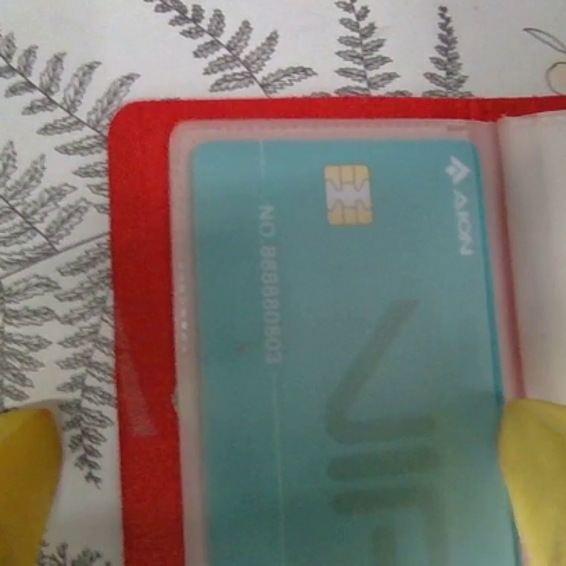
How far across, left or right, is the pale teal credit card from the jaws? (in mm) 13 mm to the right to line up with the pale teal credit card.
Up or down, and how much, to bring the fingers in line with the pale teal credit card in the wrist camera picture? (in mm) Moving 7 mm up aligns it.
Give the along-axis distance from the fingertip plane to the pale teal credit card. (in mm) 10 mm from the fingertips.
